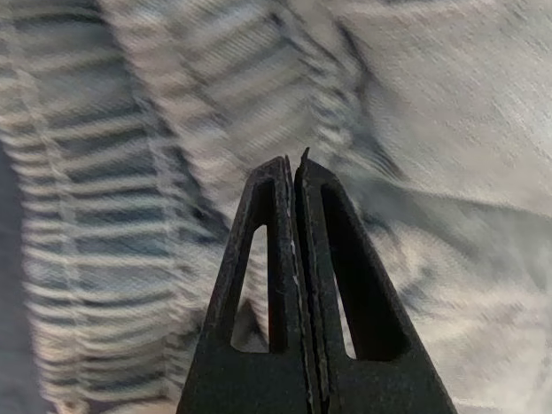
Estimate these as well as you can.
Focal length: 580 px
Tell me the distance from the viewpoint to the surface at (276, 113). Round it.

0.13 metres.

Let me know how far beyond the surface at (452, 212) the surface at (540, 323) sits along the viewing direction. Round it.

0.04 metres.

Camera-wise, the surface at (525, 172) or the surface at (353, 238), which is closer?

The surface at (353, 238).

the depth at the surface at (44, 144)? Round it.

0.13 metres.

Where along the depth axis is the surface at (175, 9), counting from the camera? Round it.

0.11 metres.

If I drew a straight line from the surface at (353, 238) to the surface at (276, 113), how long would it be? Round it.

0.04 metres.

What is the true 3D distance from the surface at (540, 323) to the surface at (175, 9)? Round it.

0.18 metres.

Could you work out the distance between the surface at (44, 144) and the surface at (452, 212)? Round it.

0.12 metres.

